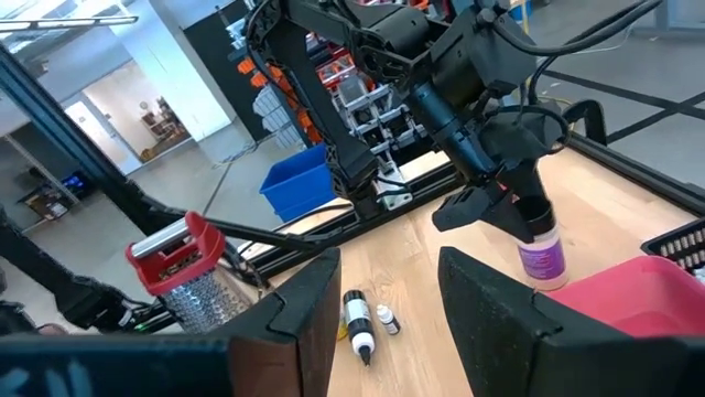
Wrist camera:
From the camera's view, is it untrue that the black cap @ (366,353) is not to the left of the purple label @ (544,260)? yes
If the gripper needs to retreat from the purple label @ (544,260), does it go left or right from the camera's viewpoint? left
Should a planner that only sees the right half of the picture be able to grasp the small red container @ (642,297)? yes
